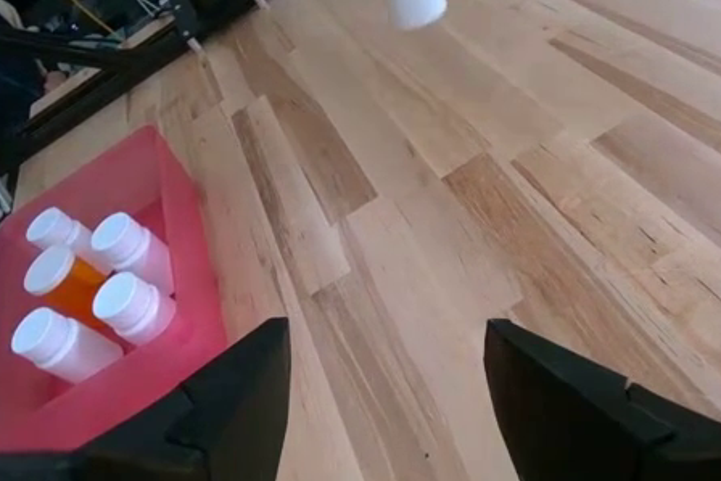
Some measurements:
Lateral offset, tool tip to the white bottle at (63, 345)? Answer in millimetres.

Left by 207 millimeters.

In this wrist-cam shot, should you move up or down to point straight at the white bottle at (63, 345)?

Down.

How far is it, along the gripper's heading, from the fingertips to the white bottle at (63, 345)? Answer in millimetres.

About 222 millimeters.

